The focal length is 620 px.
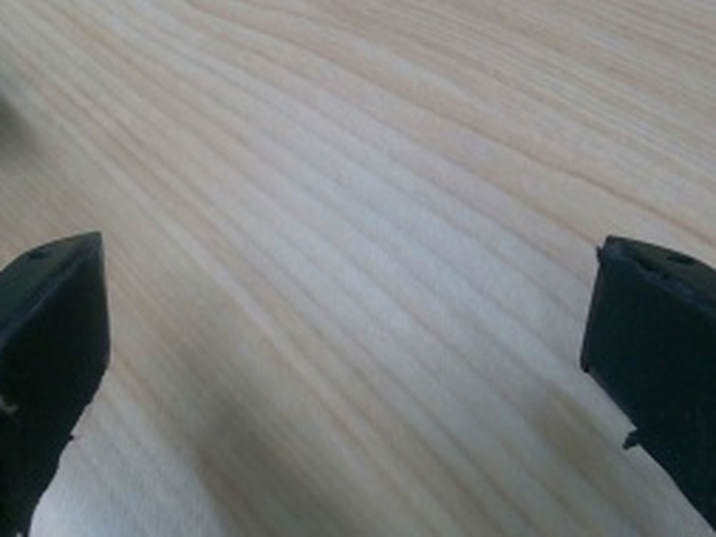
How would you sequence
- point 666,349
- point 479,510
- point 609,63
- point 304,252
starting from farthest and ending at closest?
point 609,63 → point 304,252 → point 479,510 → point 666,349

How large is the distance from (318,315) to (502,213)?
0.153 ft

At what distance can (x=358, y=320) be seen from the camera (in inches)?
5.06

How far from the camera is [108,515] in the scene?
0.111m

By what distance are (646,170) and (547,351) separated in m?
0.051

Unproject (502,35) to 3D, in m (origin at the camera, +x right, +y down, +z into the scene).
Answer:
(0.039, -0.063, 0.169)

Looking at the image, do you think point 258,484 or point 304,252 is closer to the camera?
point 258,484

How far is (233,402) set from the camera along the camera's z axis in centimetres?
12.1

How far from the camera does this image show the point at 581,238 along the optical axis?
0.444 ft

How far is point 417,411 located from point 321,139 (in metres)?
0.072

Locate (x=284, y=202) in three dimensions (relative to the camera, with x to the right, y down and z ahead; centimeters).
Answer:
(-1.8, -1.6, 14.5)

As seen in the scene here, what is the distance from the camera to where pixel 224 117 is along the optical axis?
16.1 centimetres

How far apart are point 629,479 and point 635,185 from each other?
0.210 feet

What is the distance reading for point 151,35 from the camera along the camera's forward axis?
18.0 centimetres

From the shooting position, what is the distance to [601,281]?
0.096 meters

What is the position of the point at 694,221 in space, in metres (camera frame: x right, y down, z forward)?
(0.069, -0.010, 0.135)

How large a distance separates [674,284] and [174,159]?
116mm

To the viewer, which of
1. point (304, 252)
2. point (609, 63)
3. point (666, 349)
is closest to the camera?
point (666, 349)

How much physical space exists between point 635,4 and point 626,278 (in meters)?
0.115

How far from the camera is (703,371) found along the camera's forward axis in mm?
78

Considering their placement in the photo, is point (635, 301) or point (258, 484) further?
point (258, 484)

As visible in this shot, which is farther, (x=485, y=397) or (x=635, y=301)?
(x=485, y=397)

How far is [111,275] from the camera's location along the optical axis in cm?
13.6
